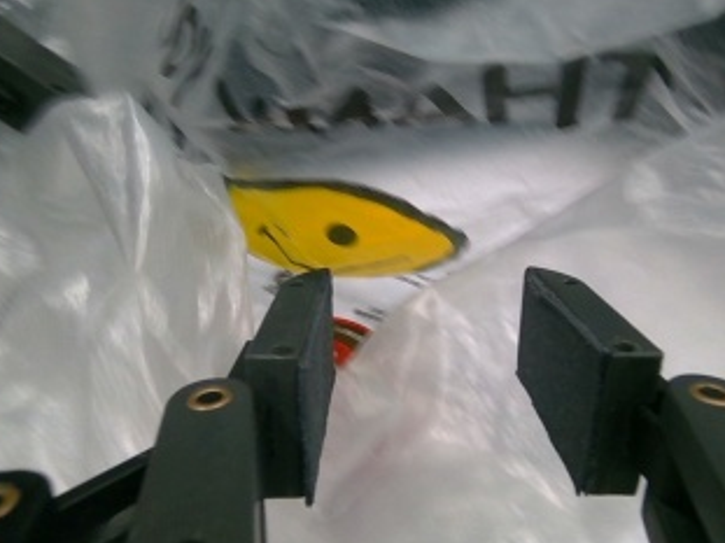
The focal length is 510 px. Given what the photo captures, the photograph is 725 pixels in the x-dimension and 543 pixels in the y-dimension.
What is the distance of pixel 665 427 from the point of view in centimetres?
6.5

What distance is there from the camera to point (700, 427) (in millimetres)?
58

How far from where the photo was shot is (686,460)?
59 mm

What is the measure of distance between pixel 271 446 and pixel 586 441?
47mm

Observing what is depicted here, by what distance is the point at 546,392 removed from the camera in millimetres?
90

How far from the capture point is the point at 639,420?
7.0cm

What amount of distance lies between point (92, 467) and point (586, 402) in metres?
0.224

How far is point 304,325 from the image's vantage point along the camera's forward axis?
8.2 cm

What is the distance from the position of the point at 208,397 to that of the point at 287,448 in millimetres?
15

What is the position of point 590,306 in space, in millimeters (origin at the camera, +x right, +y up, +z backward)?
(39, -6, -84)

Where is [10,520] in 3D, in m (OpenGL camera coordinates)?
(-0.035, -0.025, -0.052)

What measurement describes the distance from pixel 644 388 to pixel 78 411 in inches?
9.57

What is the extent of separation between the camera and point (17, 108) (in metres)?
0.176

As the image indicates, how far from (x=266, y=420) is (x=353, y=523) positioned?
0.561ft

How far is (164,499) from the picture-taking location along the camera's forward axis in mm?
51

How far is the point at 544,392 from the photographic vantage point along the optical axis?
9.1 cm

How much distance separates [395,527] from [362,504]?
1.7 centimetres

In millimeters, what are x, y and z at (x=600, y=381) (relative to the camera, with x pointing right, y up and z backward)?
(34, -16, -71)
